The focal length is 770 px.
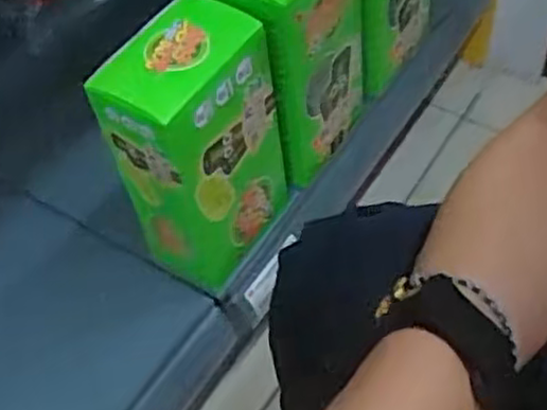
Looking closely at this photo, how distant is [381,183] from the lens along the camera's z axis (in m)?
1.052

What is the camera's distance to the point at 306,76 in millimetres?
680

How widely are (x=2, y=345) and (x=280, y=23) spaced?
44.4cm

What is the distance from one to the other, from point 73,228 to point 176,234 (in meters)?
0.168

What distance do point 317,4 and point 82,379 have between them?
0.474 m

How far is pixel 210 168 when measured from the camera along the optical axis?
2.005 ft

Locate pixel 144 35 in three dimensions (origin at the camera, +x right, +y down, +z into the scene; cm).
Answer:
(-9.6, -12.7, 57.9)

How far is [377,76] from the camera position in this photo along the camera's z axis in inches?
31.96

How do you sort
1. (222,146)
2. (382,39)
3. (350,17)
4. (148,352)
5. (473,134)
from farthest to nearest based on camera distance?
(473,134) > (148,352) > (382,39) > (350,17) > (222,146)

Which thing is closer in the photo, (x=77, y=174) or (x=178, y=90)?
(x=178, y=90)

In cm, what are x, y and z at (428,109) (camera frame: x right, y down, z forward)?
(21.3, -13.1, 104.5)

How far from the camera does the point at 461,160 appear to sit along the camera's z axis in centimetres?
102.0

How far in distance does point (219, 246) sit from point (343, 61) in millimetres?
211

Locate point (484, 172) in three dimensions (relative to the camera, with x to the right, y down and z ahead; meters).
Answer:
(0.100, -0.015, 0.360)

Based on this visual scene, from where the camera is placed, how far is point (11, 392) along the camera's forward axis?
0.810 metres

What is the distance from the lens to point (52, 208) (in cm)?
77.6

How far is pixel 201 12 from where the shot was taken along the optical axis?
0.597m

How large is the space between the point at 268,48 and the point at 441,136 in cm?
52.0

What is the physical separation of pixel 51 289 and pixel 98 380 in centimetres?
11.9

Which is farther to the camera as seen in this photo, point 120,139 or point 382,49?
point 382,49

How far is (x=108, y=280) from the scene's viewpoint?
2.689 feet

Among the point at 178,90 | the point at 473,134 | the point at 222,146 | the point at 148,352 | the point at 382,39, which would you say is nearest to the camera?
the point at 178,90
